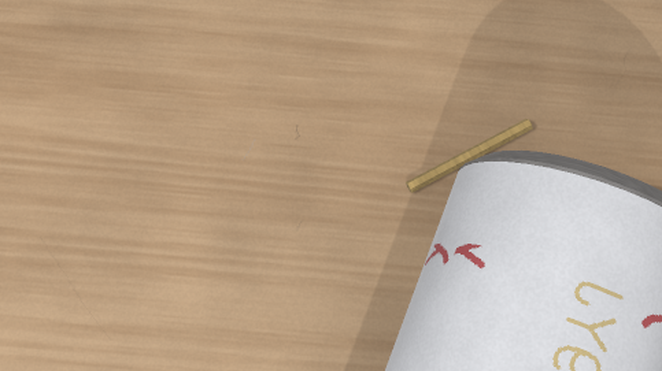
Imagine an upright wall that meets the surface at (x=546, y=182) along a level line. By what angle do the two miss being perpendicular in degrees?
25
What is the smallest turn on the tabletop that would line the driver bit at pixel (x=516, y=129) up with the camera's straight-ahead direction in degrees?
63
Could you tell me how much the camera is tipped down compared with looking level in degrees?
76
